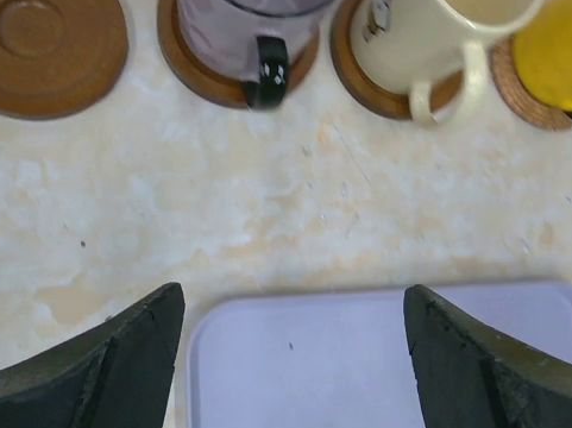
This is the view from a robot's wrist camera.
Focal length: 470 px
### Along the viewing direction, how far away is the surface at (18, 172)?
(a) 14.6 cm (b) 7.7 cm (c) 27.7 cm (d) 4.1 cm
c

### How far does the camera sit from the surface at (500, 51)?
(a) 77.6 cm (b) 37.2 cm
b

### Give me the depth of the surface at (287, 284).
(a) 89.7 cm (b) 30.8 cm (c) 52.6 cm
b

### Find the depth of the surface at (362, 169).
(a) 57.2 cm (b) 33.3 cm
b

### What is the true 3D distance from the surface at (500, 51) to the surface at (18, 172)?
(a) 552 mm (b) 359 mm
b

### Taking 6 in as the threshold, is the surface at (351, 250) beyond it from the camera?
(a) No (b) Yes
b

